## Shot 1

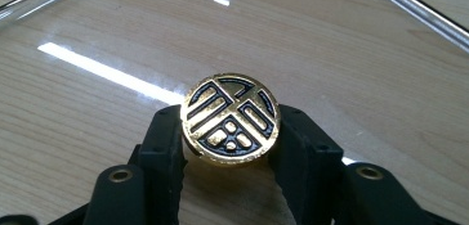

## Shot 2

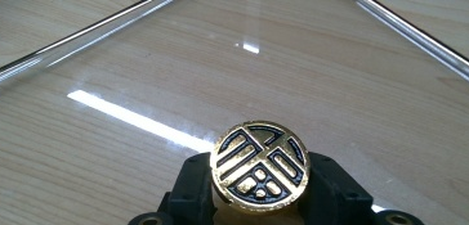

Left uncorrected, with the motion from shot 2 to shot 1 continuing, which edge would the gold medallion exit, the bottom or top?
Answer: top
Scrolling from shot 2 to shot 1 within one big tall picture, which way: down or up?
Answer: down
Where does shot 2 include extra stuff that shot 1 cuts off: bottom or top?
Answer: top
